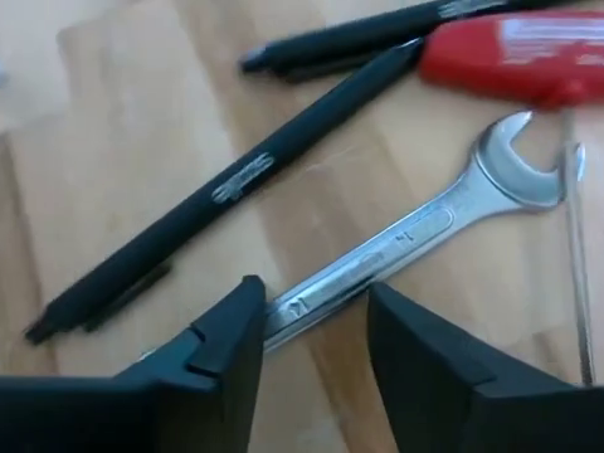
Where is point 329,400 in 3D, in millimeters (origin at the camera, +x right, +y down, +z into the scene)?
(6, 43, 100)

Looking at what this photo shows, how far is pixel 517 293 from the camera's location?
0.342ft

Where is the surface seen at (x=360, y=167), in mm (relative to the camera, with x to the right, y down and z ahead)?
(16, -16, 111)

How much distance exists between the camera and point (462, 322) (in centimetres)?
10.3

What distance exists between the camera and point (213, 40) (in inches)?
4.70

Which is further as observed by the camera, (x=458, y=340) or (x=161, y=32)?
(x=161, y=32)

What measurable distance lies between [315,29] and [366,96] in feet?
0.09

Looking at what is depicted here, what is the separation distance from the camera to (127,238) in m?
0.11

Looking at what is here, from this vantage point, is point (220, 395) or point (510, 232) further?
point (510, 232)

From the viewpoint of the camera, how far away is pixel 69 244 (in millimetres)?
108

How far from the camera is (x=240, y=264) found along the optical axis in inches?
4.19

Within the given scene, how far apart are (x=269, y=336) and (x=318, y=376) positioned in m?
0.02

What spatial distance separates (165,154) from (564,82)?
106 millimetres

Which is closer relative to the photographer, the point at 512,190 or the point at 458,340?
the point at 458,340

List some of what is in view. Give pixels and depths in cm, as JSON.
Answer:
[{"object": "silver wrench", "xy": [402, 239], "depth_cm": 10.6}]

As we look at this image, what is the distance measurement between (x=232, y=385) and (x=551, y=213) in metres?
0.09

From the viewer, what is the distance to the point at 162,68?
4.65 inches

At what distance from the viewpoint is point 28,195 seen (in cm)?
11.1
